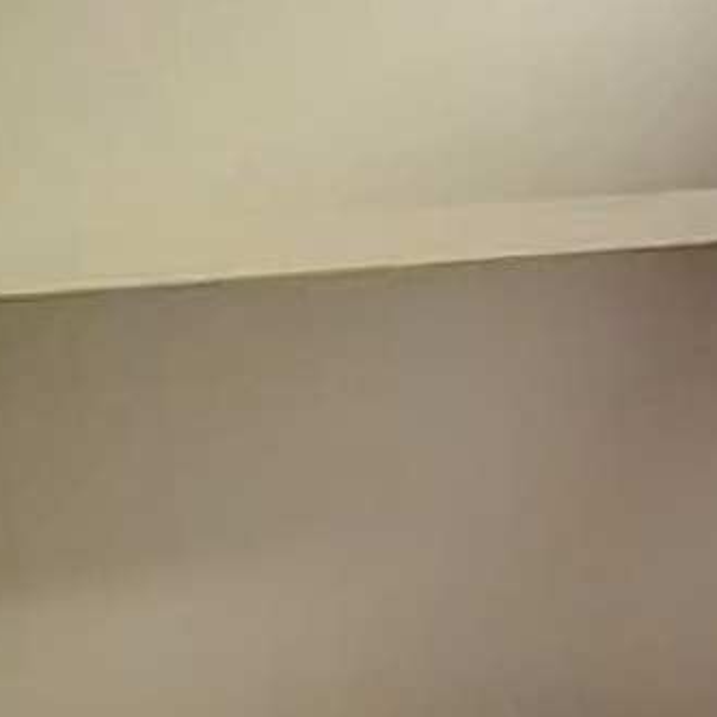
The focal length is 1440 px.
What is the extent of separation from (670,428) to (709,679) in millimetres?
101

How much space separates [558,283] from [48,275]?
0.207 meters

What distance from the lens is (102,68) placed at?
600 millimetres

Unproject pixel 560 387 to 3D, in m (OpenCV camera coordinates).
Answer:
(0.083, 0.012, 0.586)

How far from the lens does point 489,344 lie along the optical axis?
0.593 metres

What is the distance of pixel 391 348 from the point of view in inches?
23.69

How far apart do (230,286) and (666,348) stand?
0.180 meters

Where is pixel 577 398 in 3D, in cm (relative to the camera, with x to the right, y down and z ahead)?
(9.0, 1.6, 58.3)

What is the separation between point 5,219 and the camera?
59.6 cm

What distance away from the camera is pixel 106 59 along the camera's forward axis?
60.0 cm

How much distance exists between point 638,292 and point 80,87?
24.0cm

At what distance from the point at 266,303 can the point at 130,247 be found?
62mm

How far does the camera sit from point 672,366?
56.5 cm

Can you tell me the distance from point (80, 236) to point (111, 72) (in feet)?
0.223

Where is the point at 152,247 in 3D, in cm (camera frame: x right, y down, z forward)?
(-8.6, -4.6, 61.4)

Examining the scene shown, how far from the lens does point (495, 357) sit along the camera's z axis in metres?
0.593

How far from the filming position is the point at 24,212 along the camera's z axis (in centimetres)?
59.9

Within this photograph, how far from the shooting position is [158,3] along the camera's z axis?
1.973 feet
